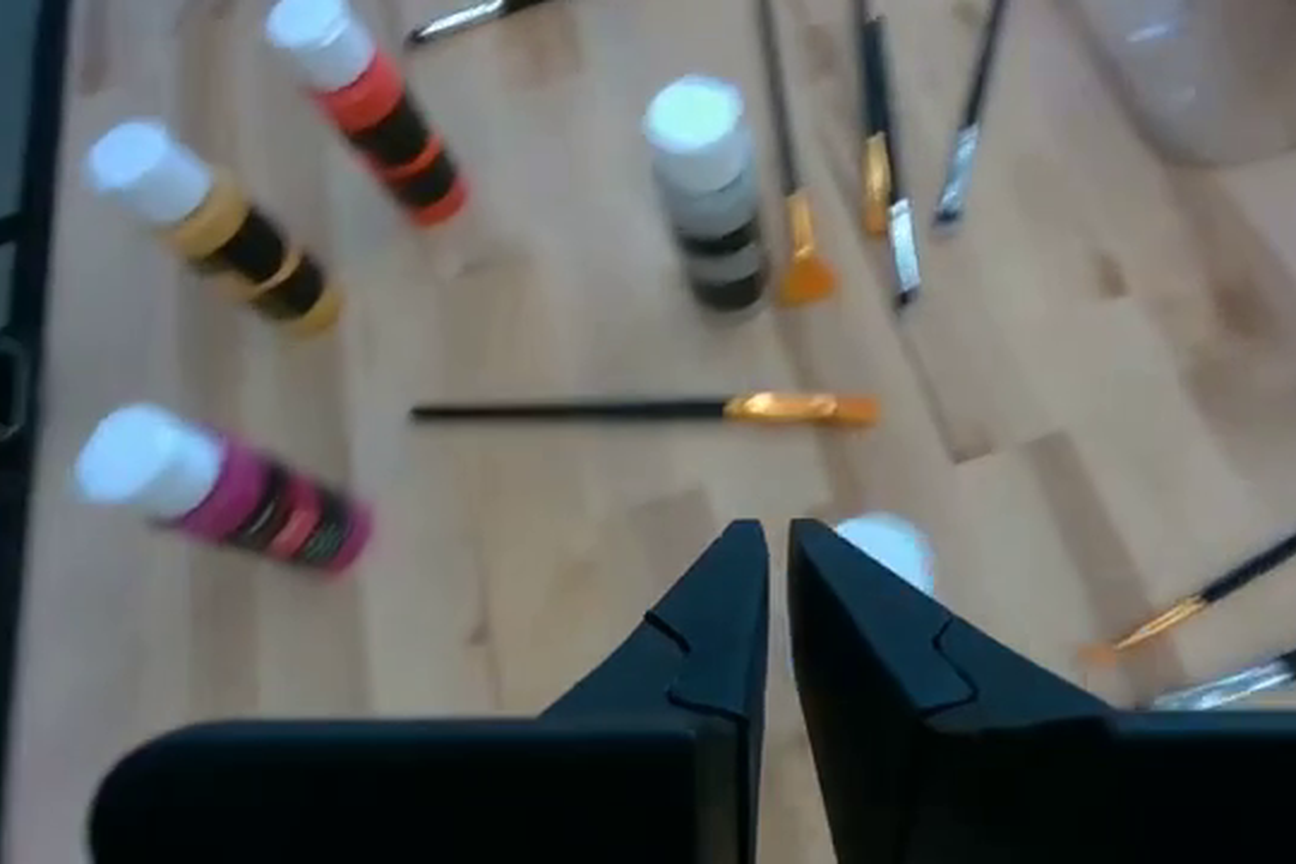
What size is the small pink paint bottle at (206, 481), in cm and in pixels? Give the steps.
Actual span ≈ 9.7 cm
Opposite edges: (87, 442), (368, 535)
Span in the image = √((368 − 87)² + (535 − 442)²) = 296 px
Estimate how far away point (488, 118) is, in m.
0.37
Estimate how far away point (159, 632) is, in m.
0.29
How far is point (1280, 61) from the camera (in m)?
0.32
